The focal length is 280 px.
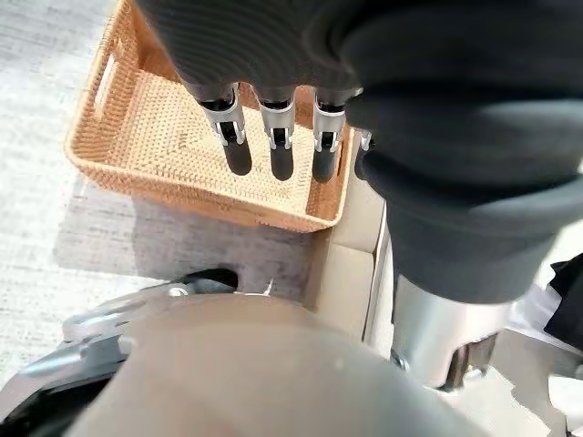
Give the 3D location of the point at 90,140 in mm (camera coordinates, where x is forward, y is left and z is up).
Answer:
(411, 297, 133)

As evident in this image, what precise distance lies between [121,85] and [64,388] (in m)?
0.459

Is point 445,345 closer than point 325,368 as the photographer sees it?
Yes

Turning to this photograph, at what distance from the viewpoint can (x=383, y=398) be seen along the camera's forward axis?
89 millimetres

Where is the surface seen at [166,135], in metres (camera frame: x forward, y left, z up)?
(0.508, 0.233, 0.174)

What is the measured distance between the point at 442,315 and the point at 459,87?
5.0cm

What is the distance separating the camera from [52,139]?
0.566 m

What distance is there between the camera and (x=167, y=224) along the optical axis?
0.599 meters

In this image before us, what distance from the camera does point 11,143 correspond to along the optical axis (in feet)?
1.786

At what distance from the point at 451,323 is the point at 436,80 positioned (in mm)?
54

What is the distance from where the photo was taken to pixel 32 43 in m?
0.583

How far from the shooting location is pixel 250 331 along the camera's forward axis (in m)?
0.127

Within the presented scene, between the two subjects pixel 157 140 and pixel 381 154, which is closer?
pixel 381 154

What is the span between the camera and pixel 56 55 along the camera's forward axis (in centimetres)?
59.3

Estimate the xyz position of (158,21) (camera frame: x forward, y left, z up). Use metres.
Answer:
(0.068, 0.033, 0.051)

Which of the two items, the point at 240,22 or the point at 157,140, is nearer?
the point at 240,22

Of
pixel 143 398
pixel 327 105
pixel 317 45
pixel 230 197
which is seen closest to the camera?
pixel 317 45

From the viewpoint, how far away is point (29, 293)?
513 mm

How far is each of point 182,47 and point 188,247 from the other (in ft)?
1.871

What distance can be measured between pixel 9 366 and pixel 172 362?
0.612 m

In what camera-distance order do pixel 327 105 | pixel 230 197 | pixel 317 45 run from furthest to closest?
pixel 230 197 > pixel 327 105 > pixel 317 45

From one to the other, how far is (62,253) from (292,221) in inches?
17.32

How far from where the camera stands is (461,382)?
2.97 inches
